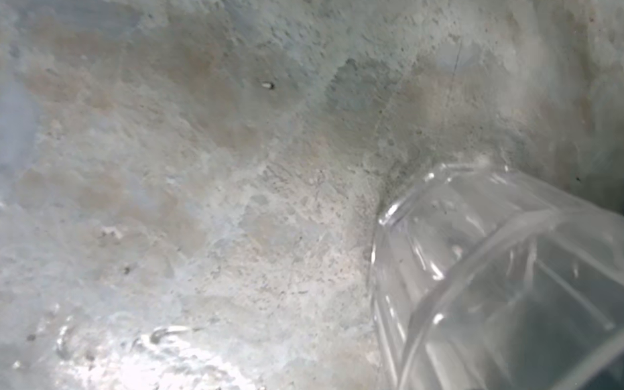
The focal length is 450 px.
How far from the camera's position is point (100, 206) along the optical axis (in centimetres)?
13.2

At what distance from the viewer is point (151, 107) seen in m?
0.13

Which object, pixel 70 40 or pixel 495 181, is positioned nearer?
pixel 70 40

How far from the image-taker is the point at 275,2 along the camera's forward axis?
122 millimetres

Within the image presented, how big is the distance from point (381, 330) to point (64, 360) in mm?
86

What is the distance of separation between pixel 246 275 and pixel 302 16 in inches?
2.82

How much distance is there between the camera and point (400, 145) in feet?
0.46

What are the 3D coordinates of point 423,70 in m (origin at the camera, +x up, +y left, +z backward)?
(0.036, -0.034, -0.134)

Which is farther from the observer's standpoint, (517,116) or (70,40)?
(517,116)

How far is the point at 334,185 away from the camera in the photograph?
0.461 feet

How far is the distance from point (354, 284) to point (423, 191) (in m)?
0.04

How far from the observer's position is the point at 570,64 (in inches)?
5.57

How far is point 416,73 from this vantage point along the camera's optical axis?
134mm

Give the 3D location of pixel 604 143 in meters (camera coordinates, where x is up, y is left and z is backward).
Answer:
(0.018, -0.114, -0.154)

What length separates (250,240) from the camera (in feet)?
0.46

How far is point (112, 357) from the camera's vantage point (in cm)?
14.5

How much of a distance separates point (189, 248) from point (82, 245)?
0.02m

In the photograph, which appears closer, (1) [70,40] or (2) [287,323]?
(1) [70,40]

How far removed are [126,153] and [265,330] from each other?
0.205 feet

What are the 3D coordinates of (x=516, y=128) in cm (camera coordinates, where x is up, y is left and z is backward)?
(2.1, -7.1, -14.5)
